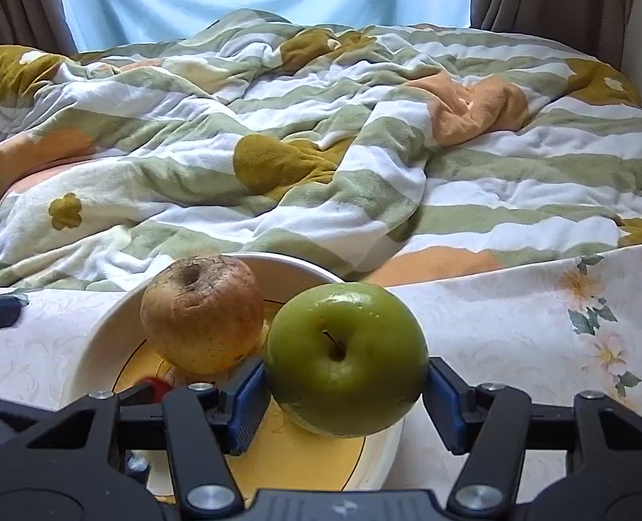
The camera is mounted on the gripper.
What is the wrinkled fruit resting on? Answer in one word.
Plate
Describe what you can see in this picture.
A black gripper is around a green apple, beside a wrinkled, yellowish-red apple on a white and yellow plate, with a striped, flowery blanket behind them.
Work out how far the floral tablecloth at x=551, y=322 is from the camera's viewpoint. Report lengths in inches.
10.6
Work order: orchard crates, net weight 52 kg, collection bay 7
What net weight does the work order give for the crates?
52 kg
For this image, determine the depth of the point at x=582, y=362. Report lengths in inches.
9.7
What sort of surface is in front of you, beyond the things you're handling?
It is a white cloth with a floral pattern, with rumpled bedding behind it.
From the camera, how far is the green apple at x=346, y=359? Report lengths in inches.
4.5
